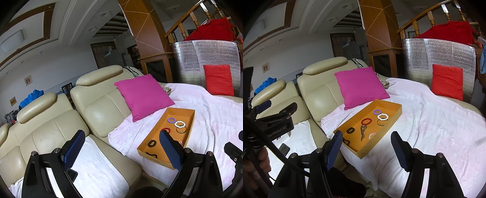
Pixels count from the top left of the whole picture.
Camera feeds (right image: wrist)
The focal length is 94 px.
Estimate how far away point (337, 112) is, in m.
0.722
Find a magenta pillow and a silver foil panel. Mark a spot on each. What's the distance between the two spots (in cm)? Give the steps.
Magenta pillow: at (360, 86), depth ≈ 75.0 cm
Silver foil panel: at (432, 55), depth ≈ 76.2 cm
Difference across the image ≈ 95.2 cm
Depth difference = 76.2 - 75.0 = 1.2 cm
Total distance = √(difference across the image² + depth difference²) = √(95.2² + 1.2²) = 95.2 cm
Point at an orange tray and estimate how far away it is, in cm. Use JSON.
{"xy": [396, 112], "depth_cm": 47.6}
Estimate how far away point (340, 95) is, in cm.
79.5
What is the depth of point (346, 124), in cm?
50.7
